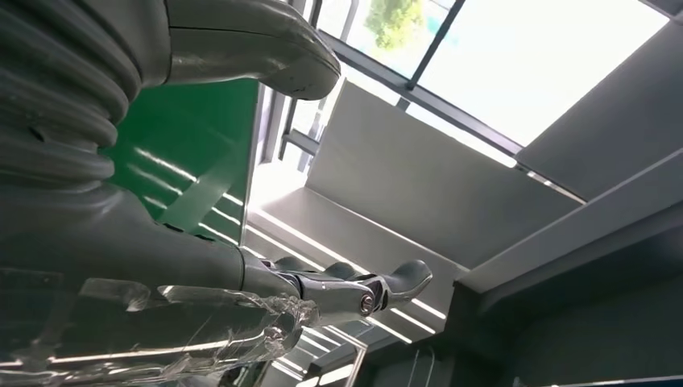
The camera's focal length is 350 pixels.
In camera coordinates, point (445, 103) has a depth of 3.1 meters.
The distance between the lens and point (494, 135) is 3.1 meters.
